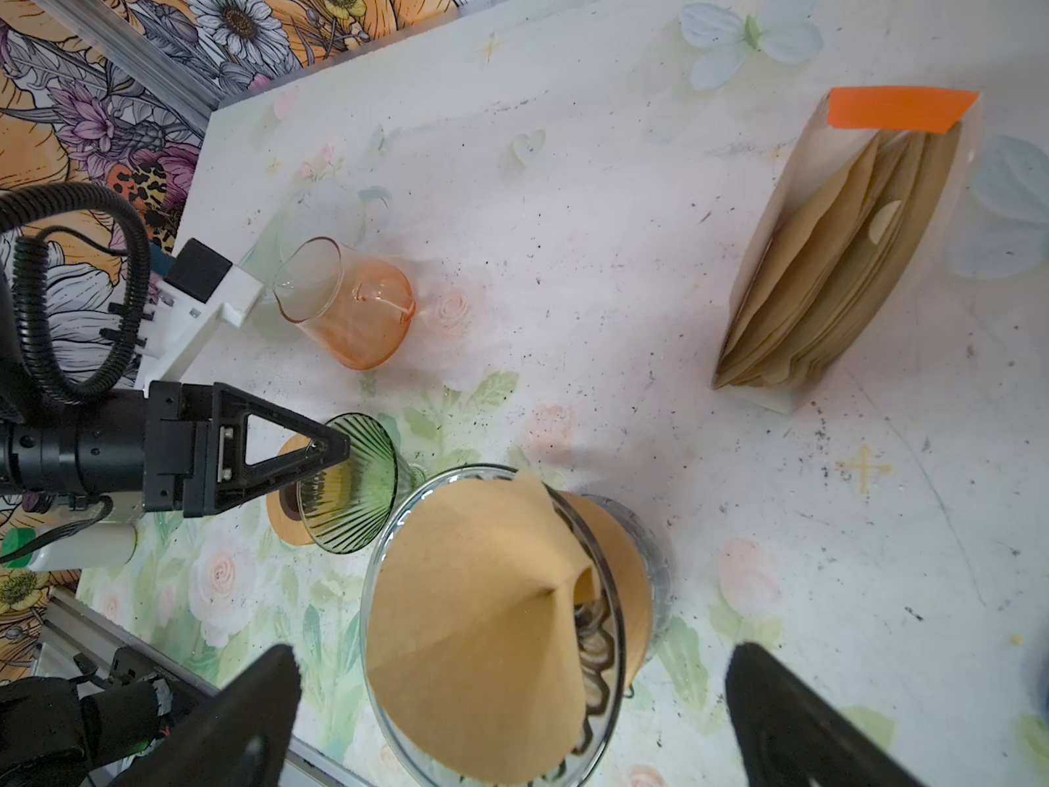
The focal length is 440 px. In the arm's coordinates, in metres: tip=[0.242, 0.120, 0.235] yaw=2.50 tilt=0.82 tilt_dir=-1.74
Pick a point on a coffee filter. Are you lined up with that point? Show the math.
Coffee filter: pixel (482, 612)
Where the gripper would land if lowered vertically: (580, 623)
Offset right in the image ≈ -0.062 m
Offset up in the image ≈ -0.007 m (as if seen from straight overhead; perspective puts the point's pixel above the landing spot)
Image right, in the arm's axes = (cos(yaw), sin(yaw)) = (cos(2.50), sin(2.50)) = (-0.801, 0.598)
Image up, in the arm's axes = (-sin(yaw), cos(yaw)) = (-0.598, -0.801)
Move = offset right × image right + offset up × image up = -0.062 × (-0.801, 0.598) + (-0.007) × (-0.598, -0.801) = (0.054, -0.031) m
New position = tip + move = (0.242, 0.120) + (0.054, -0.031) = (0.296, 0.089) m
Length of the move = √(0.054² + (-0.031)²) = 0.062 m
Lined up (within 0.02 m)? 0.062 ≥ 0.02, so no
